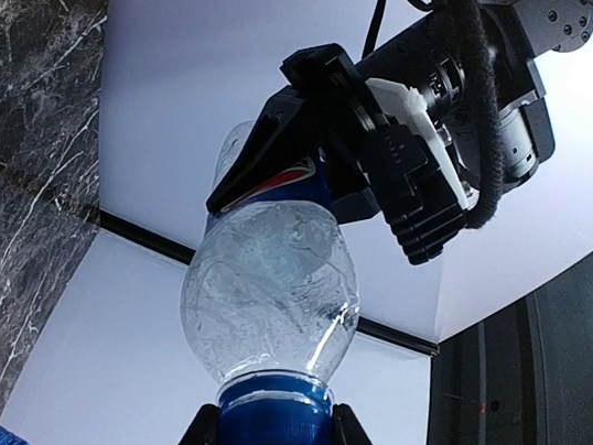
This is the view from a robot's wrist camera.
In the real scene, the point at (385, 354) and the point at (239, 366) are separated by 90.5 cm, point to point.
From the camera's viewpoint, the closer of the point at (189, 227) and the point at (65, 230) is the point at (65, 230).
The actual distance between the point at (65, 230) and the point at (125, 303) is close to 23.4 cm.
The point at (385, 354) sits 92.1 cm from the camera.
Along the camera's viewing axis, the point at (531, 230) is 60.7 cm out.
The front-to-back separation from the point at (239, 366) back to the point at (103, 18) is 29.2 cm.
